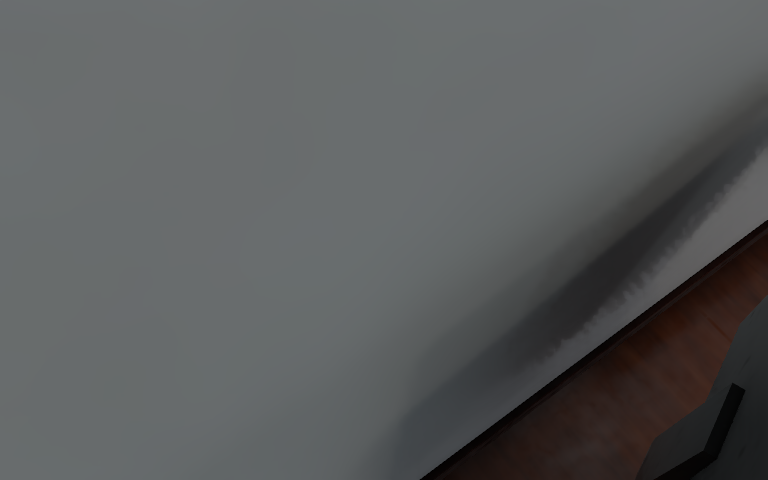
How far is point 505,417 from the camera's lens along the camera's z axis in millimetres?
1110

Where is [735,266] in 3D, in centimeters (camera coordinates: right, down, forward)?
(69.9, 5.3, 138.8)

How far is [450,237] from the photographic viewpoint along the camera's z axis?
328mm

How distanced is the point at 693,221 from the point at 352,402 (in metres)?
0.496

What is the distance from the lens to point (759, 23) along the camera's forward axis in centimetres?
37.0

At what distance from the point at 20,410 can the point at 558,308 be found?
1.725ft

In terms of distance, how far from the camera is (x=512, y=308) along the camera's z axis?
53.3 cm

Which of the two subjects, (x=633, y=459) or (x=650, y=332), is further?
(x=650, y=332)

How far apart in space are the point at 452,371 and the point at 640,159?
9.35 inches

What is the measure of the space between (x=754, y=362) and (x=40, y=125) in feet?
2.082

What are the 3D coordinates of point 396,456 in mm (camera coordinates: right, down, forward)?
(13, 230, 740)

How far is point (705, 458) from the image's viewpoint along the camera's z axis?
1.876 ft

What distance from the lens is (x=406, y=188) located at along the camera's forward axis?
25.8 cm

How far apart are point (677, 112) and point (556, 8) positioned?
0.690 feet

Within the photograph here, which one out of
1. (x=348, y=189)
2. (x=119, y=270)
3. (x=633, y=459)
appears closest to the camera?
(x=119, y=270)

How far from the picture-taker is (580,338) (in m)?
0.949

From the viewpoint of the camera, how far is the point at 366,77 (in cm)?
19.0

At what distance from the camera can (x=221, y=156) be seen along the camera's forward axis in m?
0.178

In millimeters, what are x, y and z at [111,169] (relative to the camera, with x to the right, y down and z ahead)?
(-61, -16, 157)

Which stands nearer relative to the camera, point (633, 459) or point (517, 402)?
point (517, 402)

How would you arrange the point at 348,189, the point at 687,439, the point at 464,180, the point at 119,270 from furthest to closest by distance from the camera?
1. the point at 687,439
2. the point at 464,180
3. the point at 348,189
4. the point at 119,270

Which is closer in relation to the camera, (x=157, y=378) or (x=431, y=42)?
(x=431, y=42)

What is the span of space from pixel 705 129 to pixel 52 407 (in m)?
0.432
